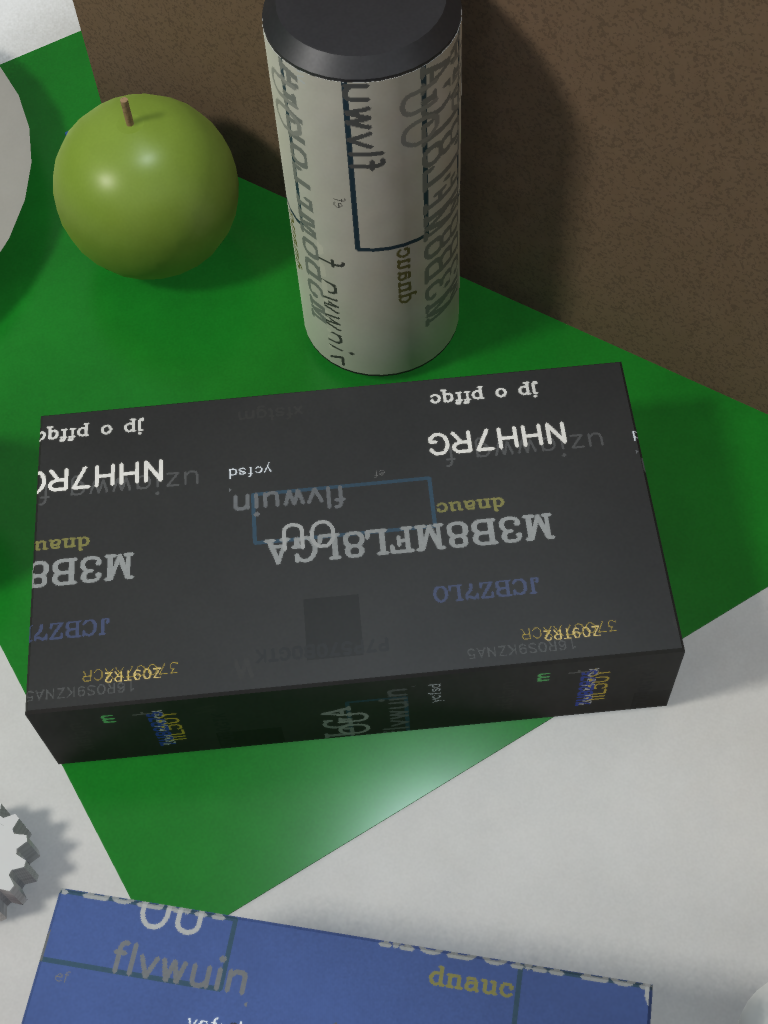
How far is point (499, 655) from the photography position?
0.367 m

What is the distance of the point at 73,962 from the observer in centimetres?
30.5

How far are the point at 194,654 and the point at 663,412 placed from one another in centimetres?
17.9

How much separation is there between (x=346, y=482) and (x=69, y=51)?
0.263 m

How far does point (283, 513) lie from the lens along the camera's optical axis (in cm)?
39.2

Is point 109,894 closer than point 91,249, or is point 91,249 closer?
point 109,894

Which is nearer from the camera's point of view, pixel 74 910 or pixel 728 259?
pixel 74 910

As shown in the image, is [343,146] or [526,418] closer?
[343,146]

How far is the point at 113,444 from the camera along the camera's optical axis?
0.407 m

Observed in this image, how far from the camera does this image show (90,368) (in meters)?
0.470

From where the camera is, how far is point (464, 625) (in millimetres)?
372

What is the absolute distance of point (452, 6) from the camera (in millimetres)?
360

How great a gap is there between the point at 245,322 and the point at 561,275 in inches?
4.33

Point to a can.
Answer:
(371,172)

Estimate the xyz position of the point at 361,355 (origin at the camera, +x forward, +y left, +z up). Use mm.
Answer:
(450, 7, 51)

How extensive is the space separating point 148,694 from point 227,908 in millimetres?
63

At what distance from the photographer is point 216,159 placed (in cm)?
45.7

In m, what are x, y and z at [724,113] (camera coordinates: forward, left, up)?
(0.365, -0.090, 0.106)
